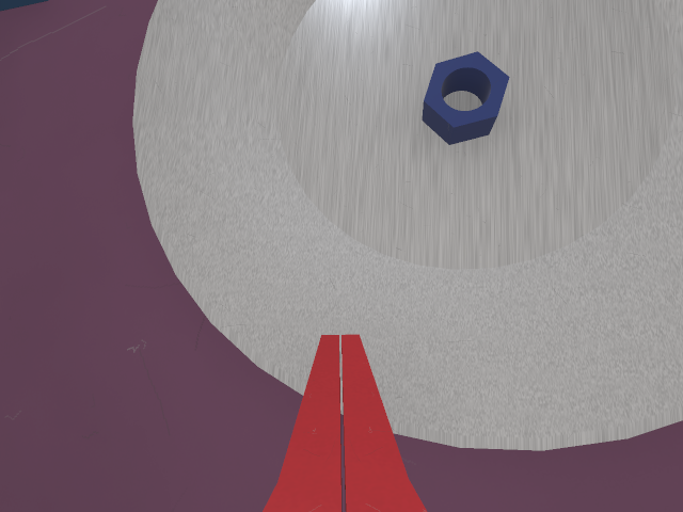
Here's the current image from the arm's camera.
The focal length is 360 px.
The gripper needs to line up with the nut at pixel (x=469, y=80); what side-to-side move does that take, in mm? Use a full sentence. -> Centering the tool tip on the nut at pixel (x=469, y=80) calls for a sideways translation of 48 millimeters right.
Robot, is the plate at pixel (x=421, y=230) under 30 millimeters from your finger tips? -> No.
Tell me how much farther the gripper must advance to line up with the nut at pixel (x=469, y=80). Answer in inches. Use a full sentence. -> Along where the gripper points, the separation between its tips and the nut at pixel (x=469, y=80) is 2.0 inches.
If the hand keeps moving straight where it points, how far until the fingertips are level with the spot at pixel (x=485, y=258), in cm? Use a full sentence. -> The spot at pixel (x=485, y=258) lies ahead of the gripper tips, along the gripper axis, by 3.0 centimeters.
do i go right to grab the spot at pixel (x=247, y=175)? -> No.
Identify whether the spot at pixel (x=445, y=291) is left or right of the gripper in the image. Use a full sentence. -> To center on the spot at pixel (x=445, y=291), the arm must translate right.
